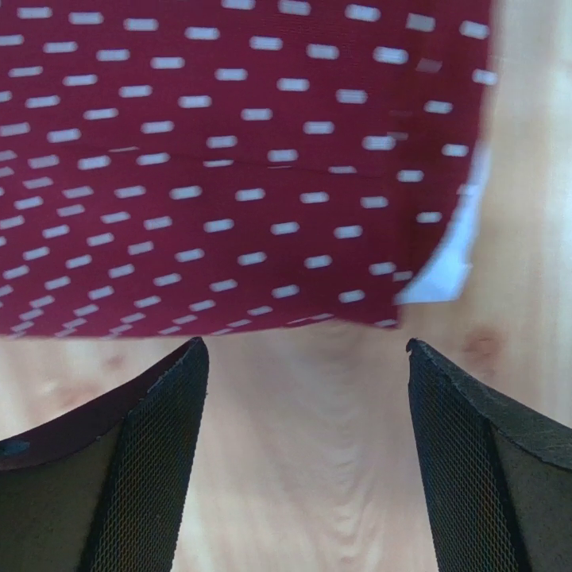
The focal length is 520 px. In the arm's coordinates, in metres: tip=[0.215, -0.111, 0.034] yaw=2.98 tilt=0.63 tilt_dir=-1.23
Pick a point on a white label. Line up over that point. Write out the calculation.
White label: at (447, 268)
Spot straight below the gripper: (338, 320)
Offset right in the image ≈ 0.034 m
Offset up in the image ≈ 0.023 m
Image right, in the arm's axes = (cos(yaw), sin(yaw)) = (cos(2.98), sin(2.98)) = (-0.987, 0.161)
Image up, in the arm's axes = (-sin(yaw), cos(yaw)) = (-0.161, -0.987)
Move = offset right × image right + offset up × image up = 0.034 × (-0.987, 0.161) + 0.023 × (-0.161, -0.987) = (-0.037, -0.017) m
Target = tip + move = (0.215, -0.111) + (-0.037, -0.017) = (0.178, -0.128) m
Distance to move = √((-0.037)² + (-0.017)²) = 0.041 m
Lined up before the move (within 0.02 m)? 0.041 ≥ 0.02, so no
